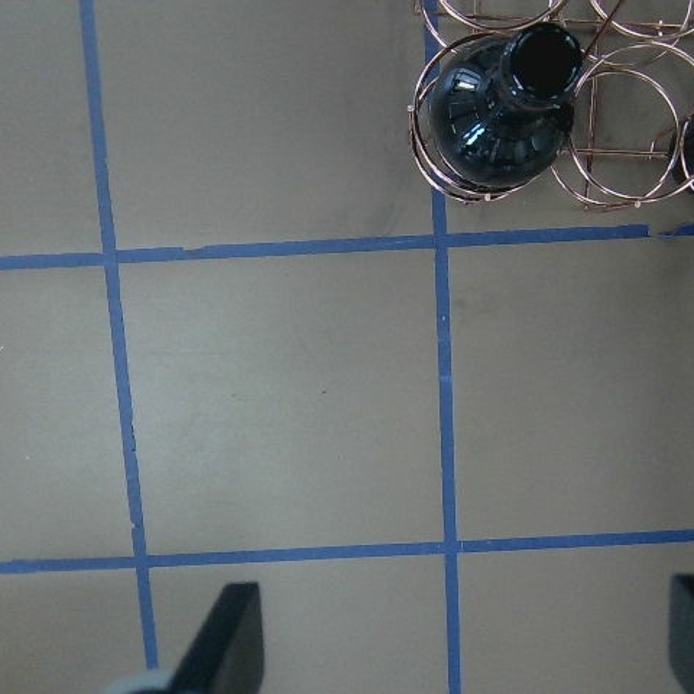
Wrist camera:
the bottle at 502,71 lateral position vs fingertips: 2.1 centimeters right
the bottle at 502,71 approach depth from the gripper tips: 9.5 centimeters
